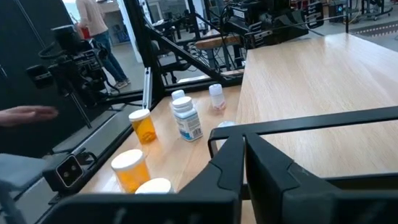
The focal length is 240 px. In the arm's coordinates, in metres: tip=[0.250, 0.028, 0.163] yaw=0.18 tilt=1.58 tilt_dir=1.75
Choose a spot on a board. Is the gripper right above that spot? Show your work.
Board: at (342, 81)
Where the gripper would land: (259, 195)
Offset right in the image ≈ 0.106 m
Offset up in the image ≈ 0.140 m
Image right, in the arm's axes = (cos(yaw), sin(yaw)) = (cos(0.18), sin(0.18)) = (0.984, 0.179)
Image up, in the arm's axes = (-sin(yaw), cos(yaw)) = (-0.179, 0.984)
Move = offset right × image right + offset up × image up = 0.106 × (0.984, 0.179) + 0.140 × (-0.179, 0.984) = (0.079, 0.157) m
Goal = tip + move = (0.250, 0.028) + (0.079, 0.157) = (0.329, 0.185) m
Distance to move = √(0.079² + 0.157²) = 0.176 m
Lined up (within 0.02 m)? 0.176 ≥ 0.02, so no
